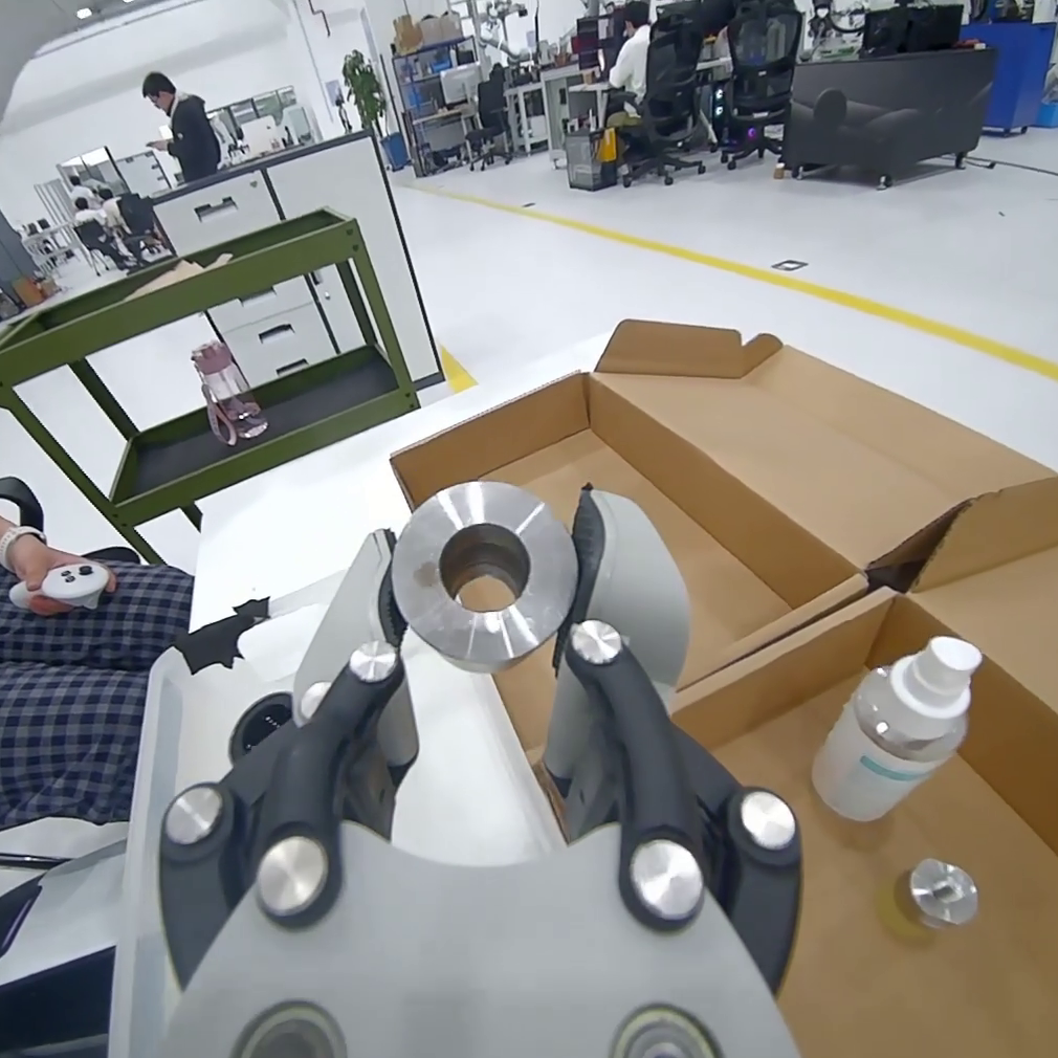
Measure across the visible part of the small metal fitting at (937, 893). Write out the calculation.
Physical size ≈ 2.5 cm
Edges: (937, 860), (937, 928)
Size in pixels = 928 - 860 = 68 px
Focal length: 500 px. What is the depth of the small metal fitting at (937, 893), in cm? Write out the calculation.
Distance = focal length * physical size / size in pixels = 500 * 2.5 / 68 = 18.4 cm
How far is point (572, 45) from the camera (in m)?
4.363
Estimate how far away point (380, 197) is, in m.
1.742
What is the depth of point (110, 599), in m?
0.634
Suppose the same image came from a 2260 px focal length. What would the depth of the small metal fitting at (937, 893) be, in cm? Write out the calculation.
Distance = focal length * physical size / size in pixels = 2260 * 2.5 / 68 = 83.1 cm
